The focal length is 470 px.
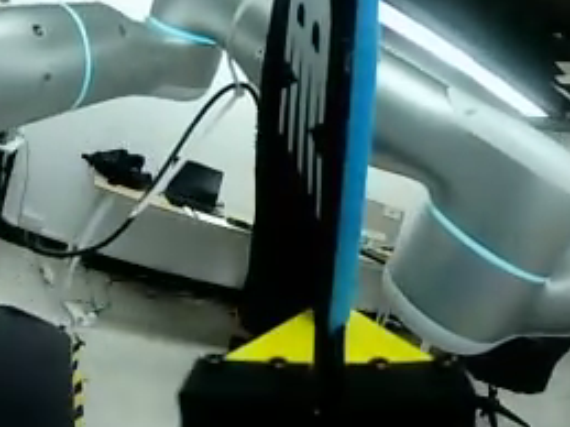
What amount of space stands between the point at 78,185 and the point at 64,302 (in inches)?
31.57

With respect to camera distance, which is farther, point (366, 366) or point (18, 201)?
point (18, 201)

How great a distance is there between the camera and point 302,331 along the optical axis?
10.2 centimetres

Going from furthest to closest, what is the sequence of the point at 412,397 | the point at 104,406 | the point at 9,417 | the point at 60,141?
the point at 60,141
the point at 104,406
the point at 9,417
the point at 412,397

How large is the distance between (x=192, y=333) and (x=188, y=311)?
1.078ft

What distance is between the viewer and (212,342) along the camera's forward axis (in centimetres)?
280.7

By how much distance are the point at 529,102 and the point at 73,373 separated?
4.398 metres

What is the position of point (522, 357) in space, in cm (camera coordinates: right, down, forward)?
(143.3, 94.0, 250.9)

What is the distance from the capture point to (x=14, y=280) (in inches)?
95.77

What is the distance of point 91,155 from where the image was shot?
275.6 cm

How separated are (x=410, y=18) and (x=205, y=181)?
6.430ft

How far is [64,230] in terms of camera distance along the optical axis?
2.921 m

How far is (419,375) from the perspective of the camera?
84 mm

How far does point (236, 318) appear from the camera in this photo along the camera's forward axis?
3.314 metres

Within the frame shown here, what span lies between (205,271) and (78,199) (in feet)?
3.557

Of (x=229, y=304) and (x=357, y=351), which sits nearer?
(x=357, y=351)

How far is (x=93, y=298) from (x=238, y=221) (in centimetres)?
106.7

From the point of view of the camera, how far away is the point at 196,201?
2983 millimetres

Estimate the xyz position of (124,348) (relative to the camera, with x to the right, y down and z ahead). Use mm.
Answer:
(-862, 742, 2319)

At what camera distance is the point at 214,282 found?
3.488 metres

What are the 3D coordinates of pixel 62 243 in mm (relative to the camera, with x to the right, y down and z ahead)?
(-1550, 246, 2980)

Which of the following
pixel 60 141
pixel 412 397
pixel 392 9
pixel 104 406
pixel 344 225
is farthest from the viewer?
pixel 392 9
